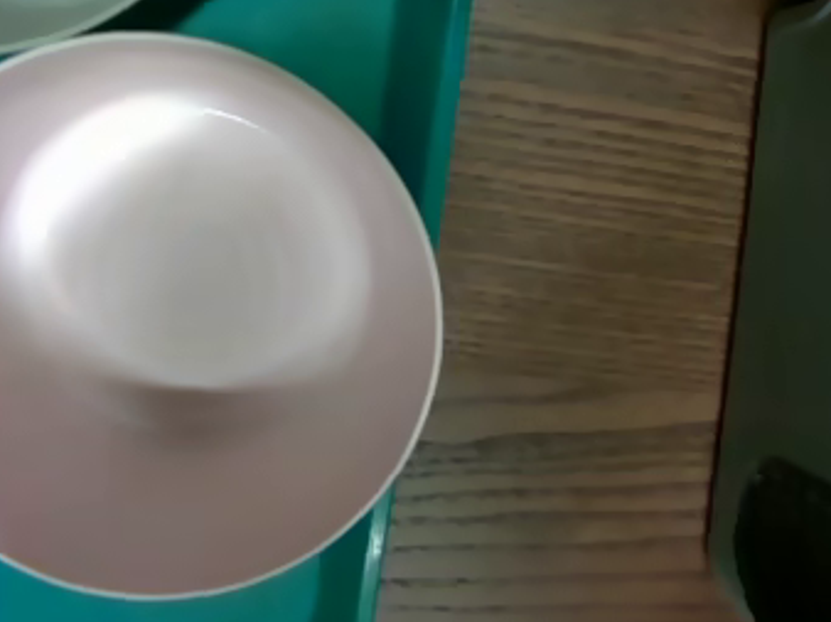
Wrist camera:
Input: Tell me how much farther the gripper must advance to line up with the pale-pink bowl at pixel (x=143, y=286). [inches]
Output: 4.2 inches.
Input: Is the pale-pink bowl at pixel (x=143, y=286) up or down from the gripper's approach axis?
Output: Down.
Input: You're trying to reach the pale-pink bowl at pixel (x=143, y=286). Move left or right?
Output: Left.
